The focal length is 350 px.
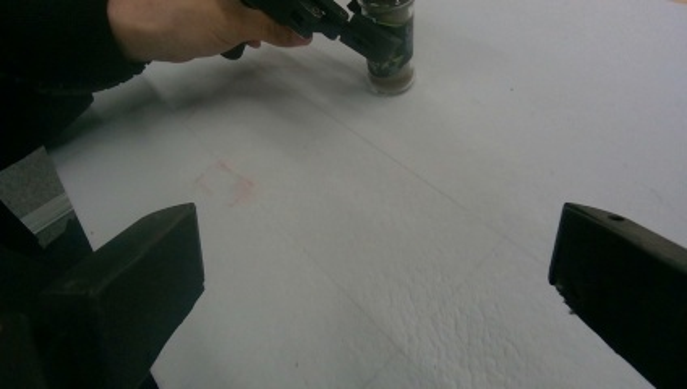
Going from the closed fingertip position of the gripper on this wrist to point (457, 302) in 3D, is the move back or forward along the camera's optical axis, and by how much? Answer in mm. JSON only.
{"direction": "forward", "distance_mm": 83}

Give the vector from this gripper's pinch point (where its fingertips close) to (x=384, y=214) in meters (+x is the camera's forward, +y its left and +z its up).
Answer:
(0.121, -0.019, -0.007)

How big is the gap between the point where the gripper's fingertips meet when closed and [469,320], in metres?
0.115

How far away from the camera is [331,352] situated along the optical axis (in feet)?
0.621

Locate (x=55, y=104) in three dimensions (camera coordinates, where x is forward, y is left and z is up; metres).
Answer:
(0.287, 0.236, 0.074)

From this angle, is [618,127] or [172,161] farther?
[172,161]

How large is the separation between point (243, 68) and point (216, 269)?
0.210 meters

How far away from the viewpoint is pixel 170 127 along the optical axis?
0.312 metres

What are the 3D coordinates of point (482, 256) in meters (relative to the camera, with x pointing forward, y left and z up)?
(0.208, -0.082, -0.037)

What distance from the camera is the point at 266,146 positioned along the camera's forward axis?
282 mm

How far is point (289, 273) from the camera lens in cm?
21.8

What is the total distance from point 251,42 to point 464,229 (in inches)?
8.53

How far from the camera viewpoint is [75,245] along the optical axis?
0.835ft

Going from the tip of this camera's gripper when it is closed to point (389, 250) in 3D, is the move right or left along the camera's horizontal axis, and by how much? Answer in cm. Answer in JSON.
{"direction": "right", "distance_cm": 2.0}

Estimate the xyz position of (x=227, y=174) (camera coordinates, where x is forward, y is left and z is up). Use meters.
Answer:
(0.272, 0.089, 0.015)

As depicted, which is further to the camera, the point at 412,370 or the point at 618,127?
the point at 618,127

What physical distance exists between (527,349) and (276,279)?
0.469 feet

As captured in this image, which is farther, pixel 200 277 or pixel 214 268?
pixel 214 268

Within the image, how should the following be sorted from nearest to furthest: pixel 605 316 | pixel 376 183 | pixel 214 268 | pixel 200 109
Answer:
1. pixel 605 316
2. pixel 214 268
3. pixel 376 183
4. pixel 200 109

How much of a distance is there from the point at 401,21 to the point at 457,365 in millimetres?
217

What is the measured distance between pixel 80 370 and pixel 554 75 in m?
0.337

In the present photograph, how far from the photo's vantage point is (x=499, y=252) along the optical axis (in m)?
0.208

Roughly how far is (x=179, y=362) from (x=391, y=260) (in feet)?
0.441

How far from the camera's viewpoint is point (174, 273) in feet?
0.245

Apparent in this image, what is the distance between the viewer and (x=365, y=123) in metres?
0.282

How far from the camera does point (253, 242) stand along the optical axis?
0.234 metres

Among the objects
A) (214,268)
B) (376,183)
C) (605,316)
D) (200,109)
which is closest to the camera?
(605,316)
